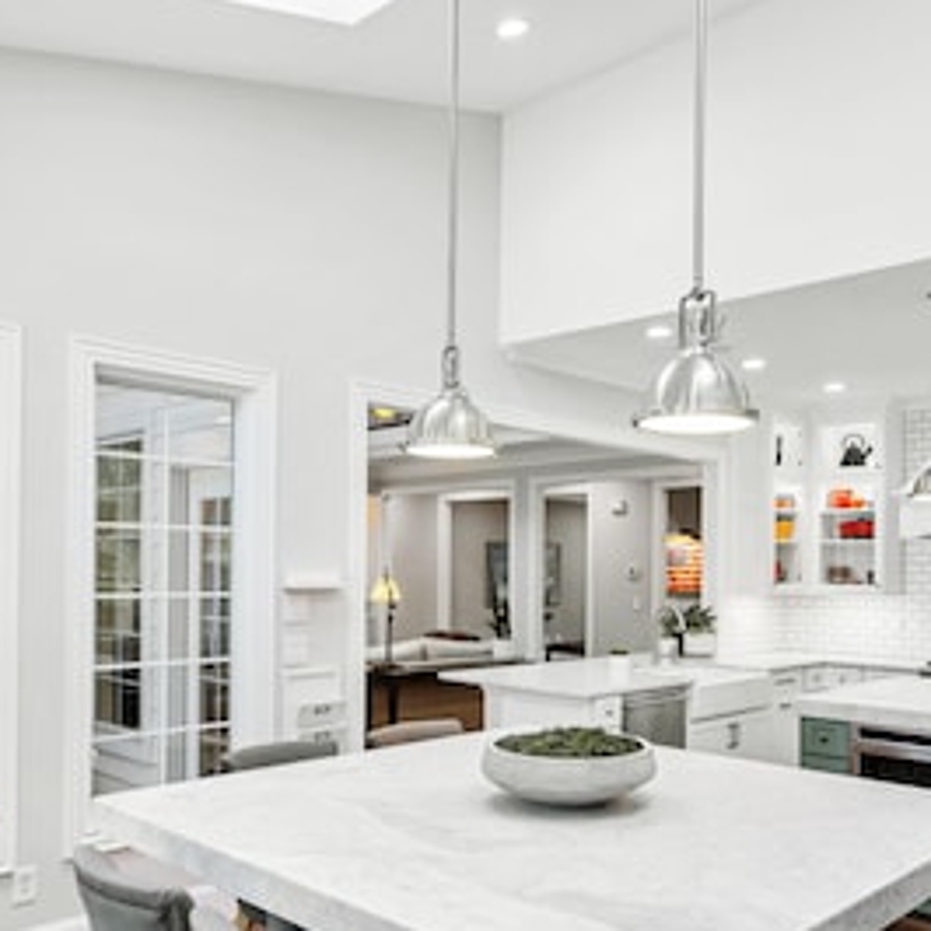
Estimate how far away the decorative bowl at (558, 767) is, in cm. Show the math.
Edges: (481, 767), (656, 767)
Real span ≈ 39.6 cm
Apparent span = 656 - 481 = 175 px
Focal length ≈ 1040 px
Depth = focal length * real span / apparent span = 1040 * 39.6 / 175 = 235.3 cm
